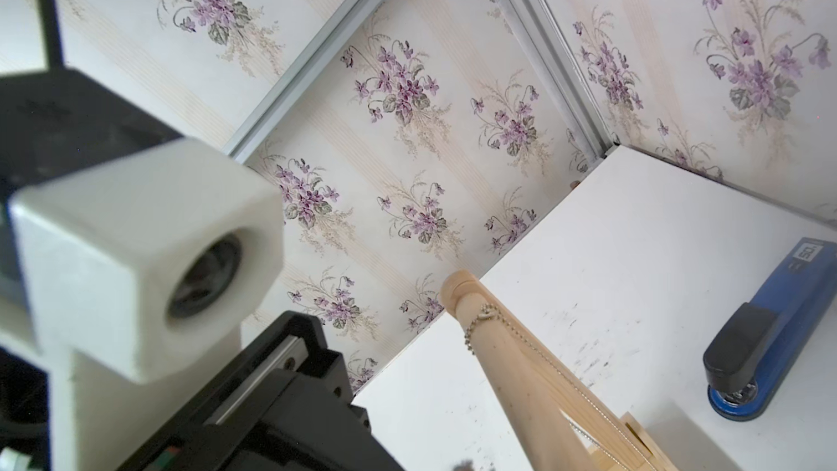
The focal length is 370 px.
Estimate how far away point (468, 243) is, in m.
0.72
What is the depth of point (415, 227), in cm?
68.2
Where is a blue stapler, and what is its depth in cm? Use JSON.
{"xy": [750, 354], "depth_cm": 27.2}
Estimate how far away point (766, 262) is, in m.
0.36
